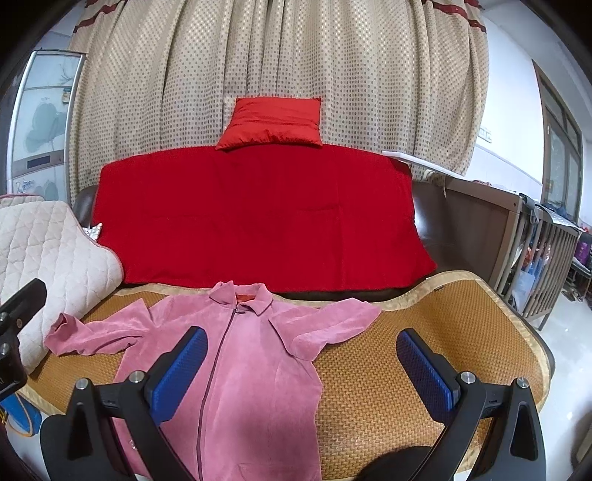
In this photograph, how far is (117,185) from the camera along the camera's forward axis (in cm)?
71.4

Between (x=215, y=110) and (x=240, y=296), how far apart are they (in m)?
0.845

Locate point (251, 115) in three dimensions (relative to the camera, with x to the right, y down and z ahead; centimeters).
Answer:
(-20.4, -61.1, 80.1)

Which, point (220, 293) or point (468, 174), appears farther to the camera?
point (468, 174)

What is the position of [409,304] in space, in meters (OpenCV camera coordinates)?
(0.345, 0.139, 0.646)

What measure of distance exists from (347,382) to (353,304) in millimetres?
269

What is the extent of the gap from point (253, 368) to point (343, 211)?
0.564 meters

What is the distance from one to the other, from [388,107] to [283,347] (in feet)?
3.624

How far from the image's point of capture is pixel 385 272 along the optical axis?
720 mm

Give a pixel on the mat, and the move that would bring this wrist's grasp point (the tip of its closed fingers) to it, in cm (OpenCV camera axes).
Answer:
(388, 389), offset (17.3, 21.6, 24.0)

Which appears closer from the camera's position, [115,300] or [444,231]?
[115,300]

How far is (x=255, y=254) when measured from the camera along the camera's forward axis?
28.17 inches

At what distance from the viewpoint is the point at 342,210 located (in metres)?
0.744

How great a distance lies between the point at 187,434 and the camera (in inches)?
9.85

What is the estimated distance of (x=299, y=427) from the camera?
0.961ft

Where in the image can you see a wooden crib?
(548, 251)

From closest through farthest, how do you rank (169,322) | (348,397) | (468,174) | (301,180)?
(348,397) < (169,322) < (301,180) < (468,174)

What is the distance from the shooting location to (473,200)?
2.331 ft

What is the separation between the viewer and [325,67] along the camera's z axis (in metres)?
0.782
